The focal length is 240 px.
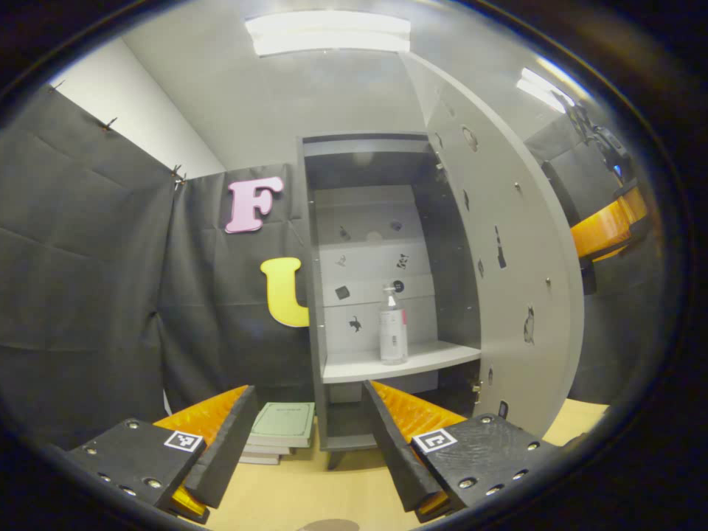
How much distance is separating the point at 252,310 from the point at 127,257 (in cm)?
61.0

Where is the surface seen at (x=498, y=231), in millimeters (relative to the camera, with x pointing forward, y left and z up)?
(370, -270, 70)

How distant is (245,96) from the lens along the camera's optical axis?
4.688ft

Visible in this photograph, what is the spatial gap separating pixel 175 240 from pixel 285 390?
935 millimetres

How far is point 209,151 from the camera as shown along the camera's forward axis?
6.407 ft

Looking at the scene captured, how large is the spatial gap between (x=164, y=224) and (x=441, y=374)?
140.6 centimetres

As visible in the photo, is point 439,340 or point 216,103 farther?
point 216,103

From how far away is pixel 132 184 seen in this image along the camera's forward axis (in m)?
0.667

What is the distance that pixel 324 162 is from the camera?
592 millimetres

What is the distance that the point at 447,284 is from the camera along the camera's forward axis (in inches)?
25.38

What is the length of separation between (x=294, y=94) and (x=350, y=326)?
2207mm

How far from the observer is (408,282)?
74.2cm

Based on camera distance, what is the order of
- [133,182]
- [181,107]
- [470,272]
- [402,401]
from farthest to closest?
[181,107], [133,182], [470,272], [402,401]

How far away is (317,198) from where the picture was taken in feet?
2.696

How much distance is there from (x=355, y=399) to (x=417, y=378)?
0.676 ft

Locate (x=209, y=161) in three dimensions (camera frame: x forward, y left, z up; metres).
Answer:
(1.959, 1.502, 1.317)

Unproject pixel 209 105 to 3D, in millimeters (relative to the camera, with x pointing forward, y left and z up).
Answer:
(1381, 1223, 1737)

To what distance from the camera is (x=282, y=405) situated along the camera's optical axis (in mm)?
666

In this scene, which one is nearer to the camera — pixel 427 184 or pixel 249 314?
pixel 427 184

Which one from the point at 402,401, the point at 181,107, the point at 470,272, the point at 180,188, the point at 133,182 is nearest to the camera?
the point at 402,401

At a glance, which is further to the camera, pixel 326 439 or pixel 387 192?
pixel 387 192

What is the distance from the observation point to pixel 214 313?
823mm

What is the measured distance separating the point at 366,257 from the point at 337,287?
0.481ft
